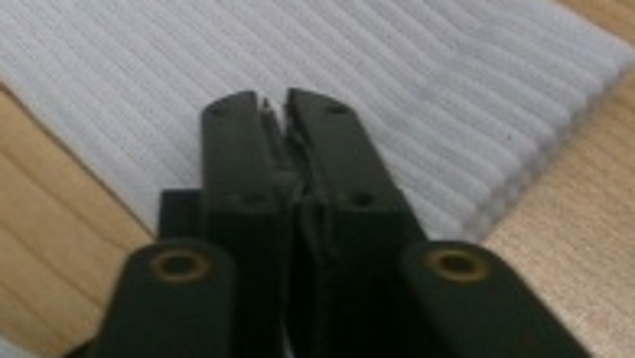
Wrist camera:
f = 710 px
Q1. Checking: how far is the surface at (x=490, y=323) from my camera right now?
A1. 0.067 m

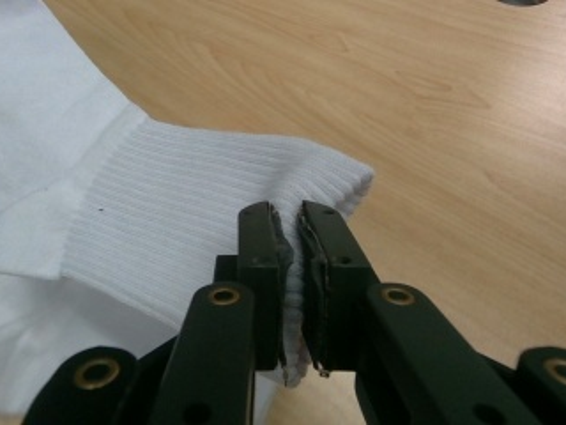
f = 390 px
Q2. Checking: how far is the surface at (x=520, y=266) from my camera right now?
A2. 0.195 m

